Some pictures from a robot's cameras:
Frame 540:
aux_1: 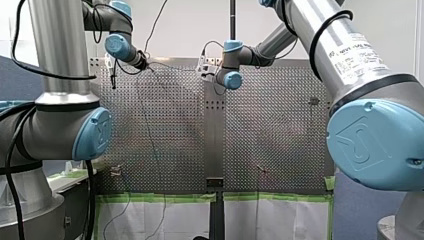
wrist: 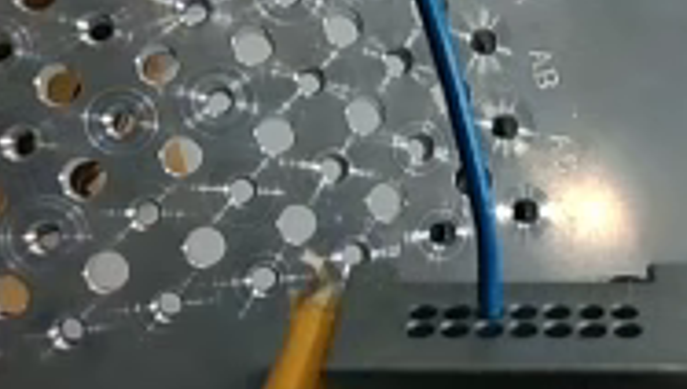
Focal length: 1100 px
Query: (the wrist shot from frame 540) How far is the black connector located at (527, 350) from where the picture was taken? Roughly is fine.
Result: I'd estimate 11 cm.
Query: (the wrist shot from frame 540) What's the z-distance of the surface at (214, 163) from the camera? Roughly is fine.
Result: 24 cm, roughly.
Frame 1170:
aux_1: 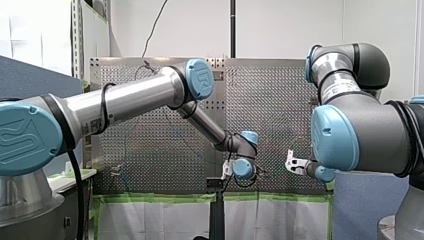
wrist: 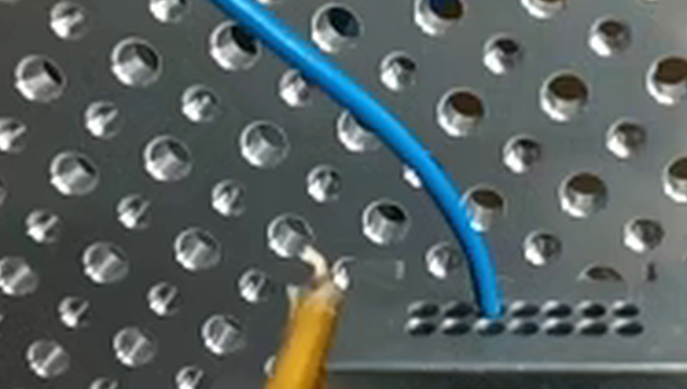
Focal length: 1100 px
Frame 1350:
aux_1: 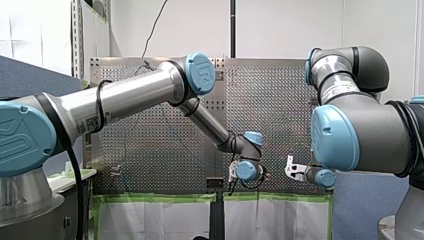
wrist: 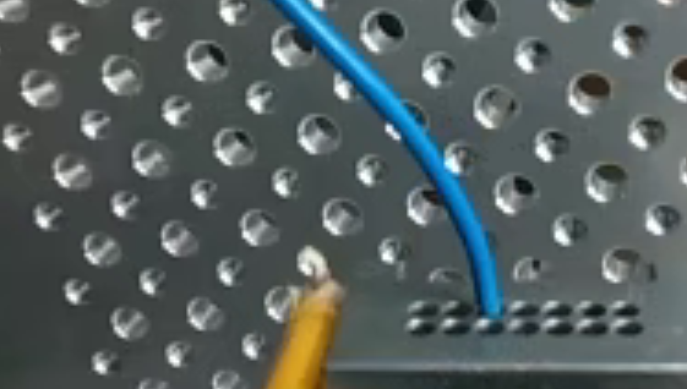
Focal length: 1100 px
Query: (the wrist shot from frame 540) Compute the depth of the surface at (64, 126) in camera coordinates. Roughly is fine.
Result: 24 cm from the camera.
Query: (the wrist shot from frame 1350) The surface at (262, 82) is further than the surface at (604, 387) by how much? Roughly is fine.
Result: 13 cm behind.
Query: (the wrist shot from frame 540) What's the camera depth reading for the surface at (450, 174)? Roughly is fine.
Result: It's about 25 cm away.
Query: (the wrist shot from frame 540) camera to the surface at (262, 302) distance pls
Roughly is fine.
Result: I'd estimate 24 cm.
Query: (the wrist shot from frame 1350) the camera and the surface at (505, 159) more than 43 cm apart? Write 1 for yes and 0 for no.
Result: 0
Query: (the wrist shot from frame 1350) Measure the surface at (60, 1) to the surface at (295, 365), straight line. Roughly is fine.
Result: About 15 cm, straight-line.
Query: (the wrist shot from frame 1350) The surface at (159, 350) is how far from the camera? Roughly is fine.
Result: Depth: 28 cm.
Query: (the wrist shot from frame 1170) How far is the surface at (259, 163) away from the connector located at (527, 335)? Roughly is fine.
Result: The distance is about 12 cm.
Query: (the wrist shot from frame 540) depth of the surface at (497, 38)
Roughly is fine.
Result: It's about 25 cm away.
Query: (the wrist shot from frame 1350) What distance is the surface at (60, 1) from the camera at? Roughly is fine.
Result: Maybe 25 cm.
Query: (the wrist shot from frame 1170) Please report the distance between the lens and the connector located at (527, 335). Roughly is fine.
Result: Roughly 11 cm from the viewpoint.
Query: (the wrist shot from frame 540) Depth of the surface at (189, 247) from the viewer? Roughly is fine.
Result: That's 24 cm.
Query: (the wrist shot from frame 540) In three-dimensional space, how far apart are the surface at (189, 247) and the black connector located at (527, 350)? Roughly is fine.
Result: ~14 cm
